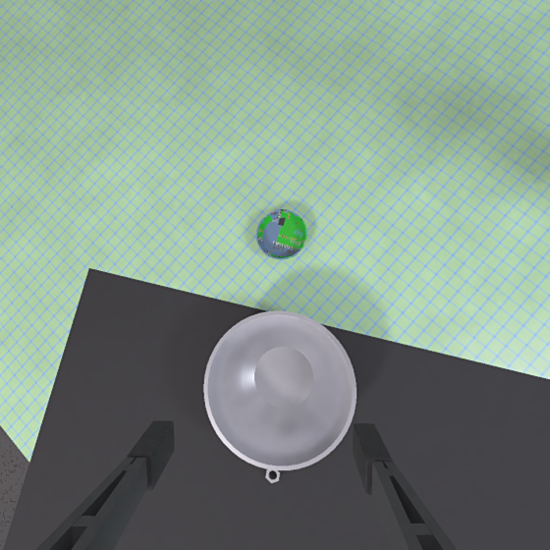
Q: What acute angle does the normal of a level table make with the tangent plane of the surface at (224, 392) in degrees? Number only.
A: 30
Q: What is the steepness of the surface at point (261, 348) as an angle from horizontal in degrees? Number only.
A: 34
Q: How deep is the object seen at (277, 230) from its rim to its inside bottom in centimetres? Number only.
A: 1.1
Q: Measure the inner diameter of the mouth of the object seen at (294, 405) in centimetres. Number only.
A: 12.5
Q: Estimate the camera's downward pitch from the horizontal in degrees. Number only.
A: 80
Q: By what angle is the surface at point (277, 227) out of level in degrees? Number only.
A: 0
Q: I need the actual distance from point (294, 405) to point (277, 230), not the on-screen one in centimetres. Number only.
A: 18.2
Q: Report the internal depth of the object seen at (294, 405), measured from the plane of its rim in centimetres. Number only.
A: 5.2
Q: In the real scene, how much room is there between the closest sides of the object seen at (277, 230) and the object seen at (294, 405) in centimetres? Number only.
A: 5.9
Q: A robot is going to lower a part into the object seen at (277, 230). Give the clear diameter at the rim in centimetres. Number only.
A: 5.1
